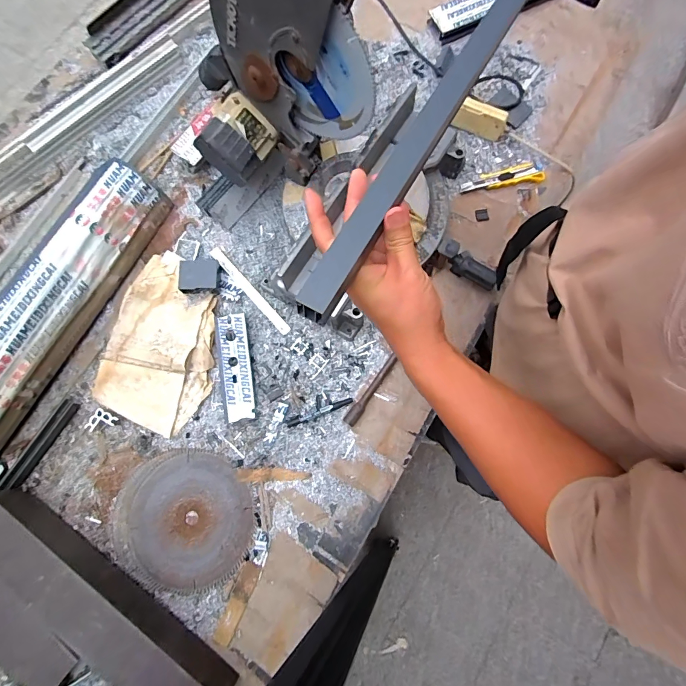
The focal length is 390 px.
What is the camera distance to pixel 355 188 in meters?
0.365

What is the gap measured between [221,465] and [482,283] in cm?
60.7

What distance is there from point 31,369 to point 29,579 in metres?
0.352

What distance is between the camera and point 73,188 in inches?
33.75

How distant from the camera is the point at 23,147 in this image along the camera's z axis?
85.6 cm

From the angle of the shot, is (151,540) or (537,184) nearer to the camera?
(151,540)

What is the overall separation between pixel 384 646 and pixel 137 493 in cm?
96.2

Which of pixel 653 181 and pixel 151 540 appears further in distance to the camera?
pixel 151 540

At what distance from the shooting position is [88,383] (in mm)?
780

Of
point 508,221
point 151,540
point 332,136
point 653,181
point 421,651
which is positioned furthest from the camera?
point 421,651

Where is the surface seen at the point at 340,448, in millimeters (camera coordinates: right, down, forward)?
(-5, 199, 722)

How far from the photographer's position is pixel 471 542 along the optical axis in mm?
1275

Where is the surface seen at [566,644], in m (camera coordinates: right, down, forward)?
(0.676, 0.914, 1.167)

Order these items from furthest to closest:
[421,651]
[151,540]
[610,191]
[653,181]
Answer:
[421,651] → [151,540] → [610,191] → [653,181]

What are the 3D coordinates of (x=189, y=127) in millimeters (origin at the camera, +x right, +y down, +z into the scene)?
(-329, -463, 828)

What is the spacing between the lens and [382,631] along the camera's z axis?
1.197 metres

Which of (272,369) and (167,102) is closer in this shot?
(272,369)

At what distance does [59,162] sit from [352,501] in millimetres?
969

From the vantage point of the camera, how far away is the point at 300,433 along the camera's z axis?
73.1 cm

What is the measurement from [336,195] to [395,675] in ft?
4.459

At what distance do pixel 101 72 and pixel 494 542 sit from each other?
5.676ft

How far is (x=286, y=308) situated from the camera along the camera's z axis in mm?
792

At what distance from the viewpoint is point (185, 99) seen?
0.882 meters
